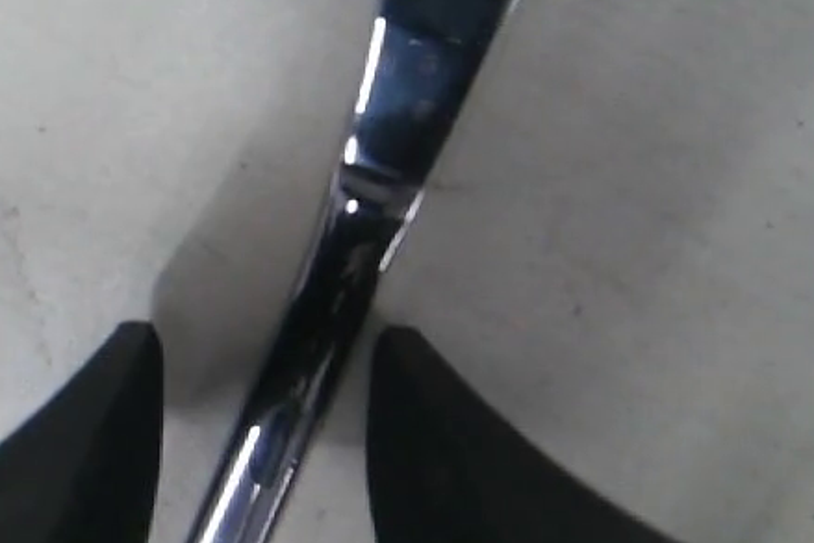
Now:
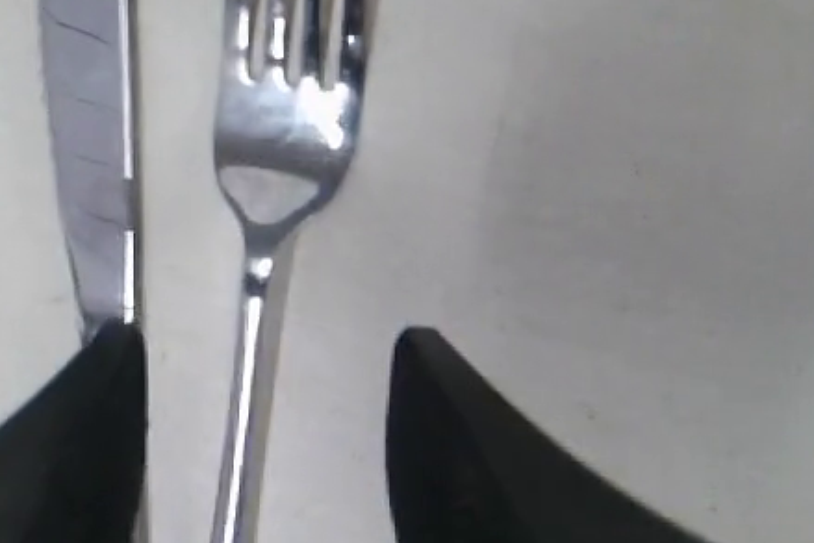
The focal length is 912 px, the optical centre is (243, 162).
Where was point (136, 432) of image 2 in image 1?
on the gripper
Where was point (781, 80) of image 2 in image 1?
out of view
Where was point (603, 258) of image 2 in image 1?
out of view
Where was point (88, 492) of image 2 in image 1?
on the gripper
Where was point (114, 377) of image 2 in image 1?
on the gripper
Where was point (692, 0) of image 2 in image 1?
out of view
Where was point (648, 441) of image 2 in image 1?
out of view
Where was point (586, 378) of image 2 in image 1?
out of view
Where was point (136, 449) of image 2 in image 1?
on the gripper
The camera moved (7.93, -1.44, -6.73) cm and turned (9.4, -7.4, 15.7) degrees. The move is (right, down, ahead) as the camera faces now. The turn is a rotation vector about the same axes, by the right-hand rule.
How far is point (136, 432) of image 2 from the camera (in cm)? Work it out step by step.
In image 1: it moves with the camera, so can't triangulate
Depth by eye ~ 11.0 cm
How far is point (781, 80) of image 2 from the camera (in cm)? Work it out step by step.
In image 1: out of view, so can't triangulate
Depth by eye ~ 14.0 cm
